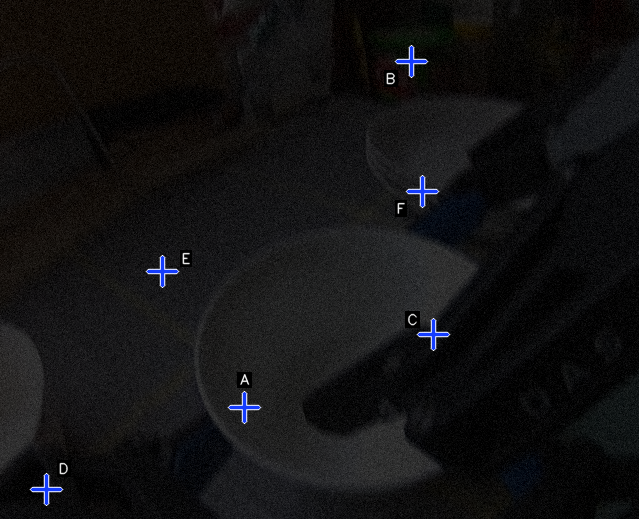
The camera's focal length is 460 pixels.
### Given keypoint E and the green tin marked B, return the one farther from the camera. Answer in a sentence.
From the camera's viewpoint, the farther of keypoint E and the green tin marked B is the green tin marked B.

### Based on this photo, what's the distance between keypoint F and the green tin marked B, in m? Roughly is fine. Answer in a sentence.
The estimated distance from the green tin marked B to keypoint F is 0.26 m.

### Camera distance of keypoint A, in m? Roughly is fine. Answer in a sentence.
From where the picture was taken, keypoint A is about 0.15 m away.

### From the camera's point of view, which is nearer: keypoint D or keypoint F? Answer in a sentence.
Keypoint D and keypoint F differ in depth, and the closer of them is keypoint D.

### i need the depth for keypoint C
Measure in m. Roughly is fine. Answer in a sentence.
Measured from the camera, keypoint C is 0.10 m away.

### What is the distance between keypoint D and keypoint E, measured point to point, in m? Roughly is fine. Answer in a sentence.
The actual distance between keypoint D and keypoint E is close to 0.21 m.

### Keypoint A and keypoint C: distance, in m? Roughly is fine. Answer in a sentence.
Keypoint A and keypoint C sit about 0.08 m from each other.

